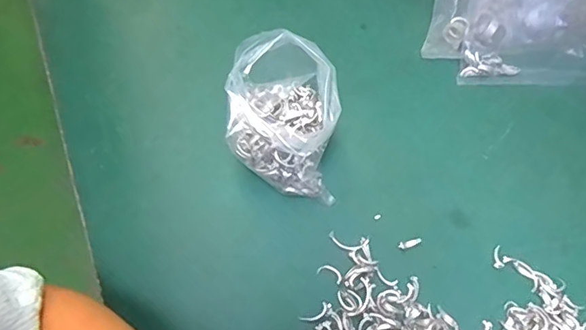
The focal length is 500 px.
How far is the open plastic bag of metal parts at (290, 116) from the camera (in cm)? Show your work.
Endpoints: (283, 29), (283, 194)
True size ≈ 14.4 cm
Size in the image = 194 − 29 = 165 px
Distance = focal length × true size / size in the image = 500 × 14.4 / 165 = 43.6 cm
